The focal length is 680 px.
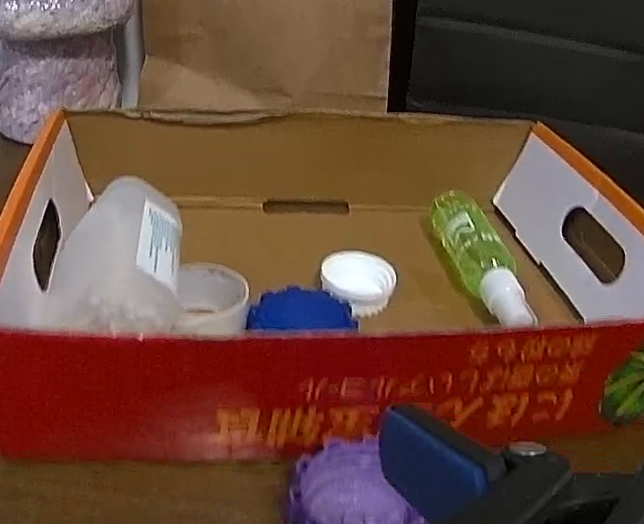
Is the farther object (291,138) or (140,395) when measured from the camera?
(291,138)

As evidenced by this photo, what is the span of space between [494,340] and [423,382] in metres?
0.031

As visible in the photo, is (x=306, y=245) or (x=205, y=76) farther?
(x=205, y=76)

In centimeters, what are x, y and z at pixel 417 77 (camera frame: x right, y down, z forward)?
(7.5, -13.5, 49.2)

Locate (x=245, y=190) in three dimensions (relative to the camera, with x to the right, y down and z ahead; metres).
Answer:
(-0.051, -0.048, 0.451)

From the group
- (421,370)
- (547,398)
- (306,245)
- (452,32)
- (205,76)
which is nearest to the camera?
(421,370)

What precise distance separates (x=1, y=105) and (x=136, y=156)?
176 millimetres

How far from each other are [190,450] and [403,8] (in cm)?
40.8

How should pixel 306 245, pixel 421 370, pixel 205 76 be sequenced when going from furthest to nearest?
pixel 205 76, pixel 306 245, pixel 421 370

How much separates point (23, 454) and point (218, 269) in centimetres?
13.5

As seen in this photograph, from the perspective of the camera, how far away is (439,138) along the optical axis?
45.8 centimetres

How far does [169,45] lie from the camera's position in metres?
0.536

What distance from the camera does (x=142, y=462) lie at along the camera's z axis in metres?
0.259

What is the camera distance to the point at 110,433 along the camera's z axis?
0.243 metres

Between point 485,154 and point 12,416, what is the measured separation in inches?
14.14

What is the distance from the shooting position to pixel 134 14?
1.665ft

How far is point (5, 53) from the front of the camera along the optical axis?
0.481 m

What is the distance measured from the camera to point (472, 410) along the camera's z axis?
27.1cm

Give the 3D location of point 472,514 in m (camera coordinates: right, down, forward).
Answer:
(0.021, 0.033, 0.085)

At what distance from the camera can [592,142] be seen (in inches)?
20.42

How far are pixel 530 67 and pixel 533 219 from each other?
12.6 centimetres

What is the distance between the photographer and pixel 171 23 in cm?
52.6

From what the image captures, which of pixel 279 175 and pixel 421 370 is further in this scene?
pixel 279 175
